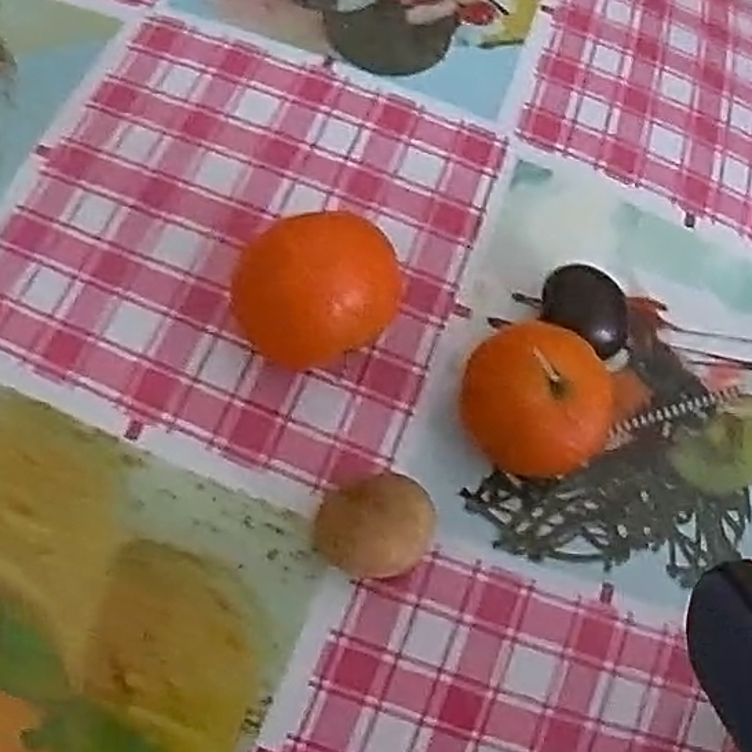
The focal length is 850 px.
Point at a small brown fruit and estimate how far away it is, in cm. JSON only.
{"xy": [375, 524], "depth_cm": 17.9}
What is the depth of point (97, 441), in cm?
20.0
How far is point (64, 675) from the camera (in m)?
0.175
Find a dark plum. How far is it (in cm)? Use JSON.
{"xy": [588, 306], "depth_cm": 21.2}
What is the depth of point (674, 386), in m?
0.223
